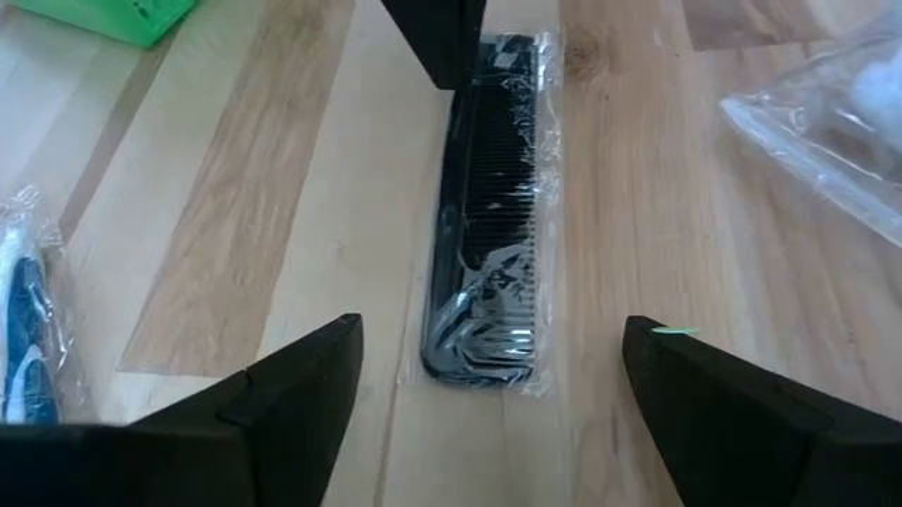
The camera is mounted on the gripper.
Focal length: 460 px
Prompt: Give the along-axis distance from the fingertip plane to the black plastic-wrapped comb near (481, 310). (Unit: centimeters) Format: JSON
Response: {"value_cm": 1.6}

